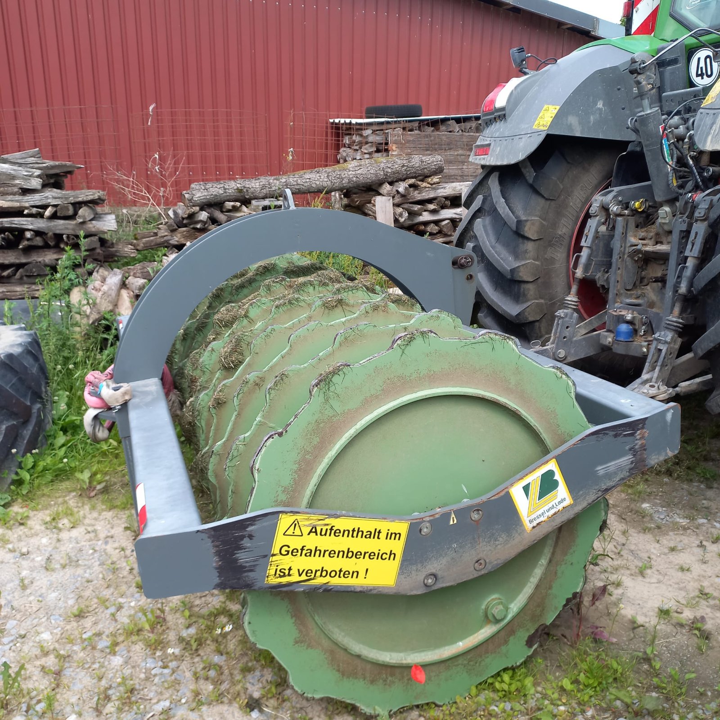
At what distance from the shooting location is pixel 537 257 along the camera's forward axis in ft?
9.75

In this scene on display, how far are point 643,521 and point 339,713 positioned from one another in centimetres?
154

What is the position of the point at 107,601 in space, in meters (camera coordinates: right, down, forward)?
(-0.87, 0.83, 2.25)

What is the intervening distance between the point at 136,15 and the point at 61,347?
593 centimetres

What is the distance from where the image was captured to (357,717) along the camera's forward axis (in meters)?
1.74

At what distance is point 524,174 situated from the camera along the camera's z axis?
2.98 meters

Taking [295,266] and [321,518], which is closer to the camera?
[321,518]

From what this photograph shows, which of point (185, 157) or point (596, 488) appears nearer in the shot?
point (596, 488)

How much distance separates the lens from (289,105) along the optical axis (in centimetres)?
899

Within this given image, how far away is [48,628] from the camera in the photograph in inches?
83.7

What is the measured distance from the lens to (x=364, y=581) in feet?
4.84

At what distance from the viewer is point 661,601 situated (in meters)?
2.19

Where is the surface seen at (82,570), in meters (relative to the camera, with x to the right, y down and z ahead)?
(-1.03, 0.79, 2.43)

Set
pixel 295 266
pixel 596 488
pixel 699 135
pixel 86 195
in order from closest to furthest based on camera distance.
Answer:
1. pixel 596 488
2. pixel 699 135
3. pixel 295 266
4. pixel 86 195

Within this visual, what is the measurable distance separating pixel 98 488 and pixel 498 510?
2075 mm

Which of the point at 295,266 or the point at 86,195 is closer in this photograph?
the point at 295,266

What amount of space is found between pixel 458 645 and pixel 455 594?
15cm

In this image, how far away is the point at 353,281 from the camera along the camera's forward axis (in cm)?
277

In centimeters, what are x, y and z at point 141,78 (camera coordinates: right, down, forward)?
(-272, -352, 812)

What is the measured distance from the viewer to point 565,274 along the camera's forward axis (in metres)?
3.02

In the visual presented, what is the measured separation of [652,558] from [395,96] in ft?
28.7

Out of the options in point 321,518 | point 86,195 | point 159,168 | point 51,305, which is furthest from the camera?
point 159,168

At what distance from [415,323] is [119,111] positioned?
7.72 meters
